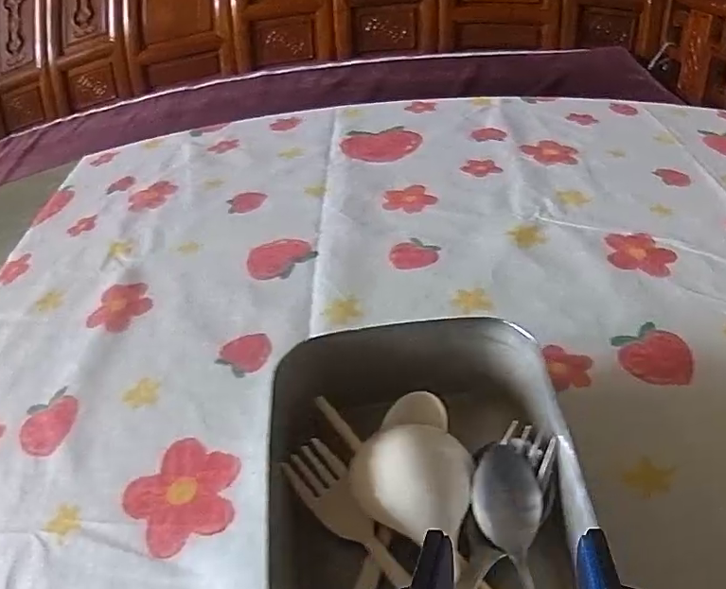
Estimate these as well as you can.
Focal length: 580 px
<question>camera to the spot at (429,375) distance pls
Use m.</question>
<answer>That's 0.29 metres.</answer>
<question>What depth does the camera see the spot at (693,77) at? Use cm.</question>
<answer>Around 91 centimetres.</answer>
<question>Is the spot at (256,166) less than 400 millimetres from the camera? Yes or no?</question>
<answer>No</answer>
